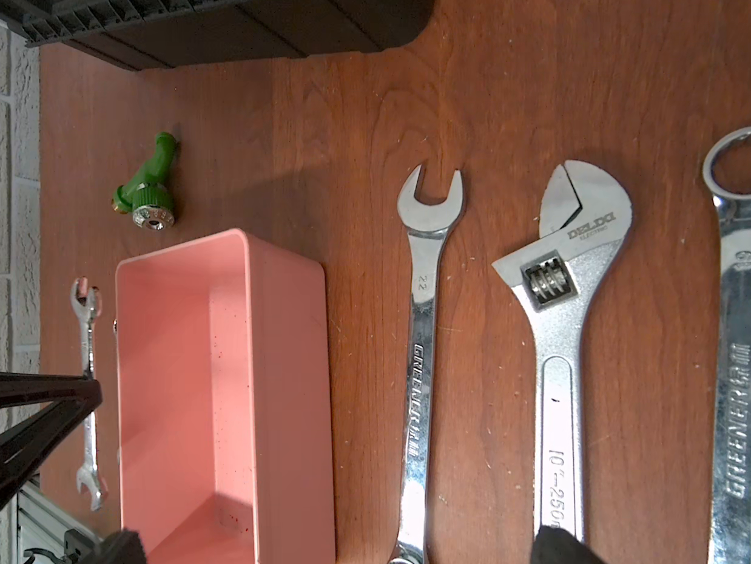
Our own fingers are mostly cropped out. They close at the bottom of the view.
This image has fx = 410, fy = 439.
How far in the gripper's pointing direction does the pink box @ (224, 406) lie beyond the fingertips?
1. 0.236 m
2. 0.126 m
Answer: 1
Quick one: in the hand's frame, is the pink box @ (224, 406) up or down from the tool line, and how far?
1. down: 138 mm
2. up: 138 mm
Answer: 1
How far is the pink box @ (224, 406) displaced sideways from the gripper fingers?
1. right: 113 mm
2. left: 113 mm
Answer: 2
